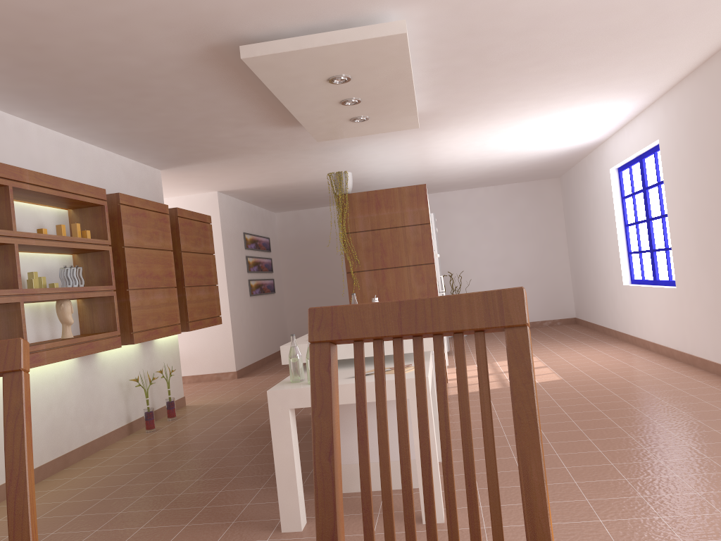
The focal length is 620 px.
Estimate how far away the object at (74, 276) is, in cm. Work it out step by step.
Endpoints: (73, 266), (75, 287)
Actual size ≈ 14.8 cm
Apparent size = √((75 - 73)² + (287 - 266)²) = 21 px
Distance = focal length · actual size / apparent size = 620 · 14.8 / 21 = 437.0 cm
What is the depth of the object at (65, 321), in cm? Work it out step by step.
Endpoints: (63, 299), (67, 338)
Actual size ≈ 26.8 cm
Apparent size = √((67 - 63)² + (338 - 299)²) = 39 px
Distance = focal length · actual size / apparent size = 620 · 26.8 / 39 = 426.1 cm
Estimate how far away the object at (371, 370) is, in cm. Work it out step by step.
Endpoints: (351, 373), (414, 368)
Actual size ≈ 30.6 cm
Apparent size = √((414 - 351)² + (373 - 368)²) = 63 px
Distance = focal length · actual size / apparent size = 620 · 30.6 / 63 = 301.1 cm
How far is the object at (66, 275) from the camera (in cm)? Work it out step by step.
Endpoints: (66, 266), (66, 287)
Actual size ≈ 14.6 cm
Apparent size = 287 - 266 = 21 px
Distance = focal length · actual size / apparent size = 620 · 14.6 / 21 = 431.0 cm
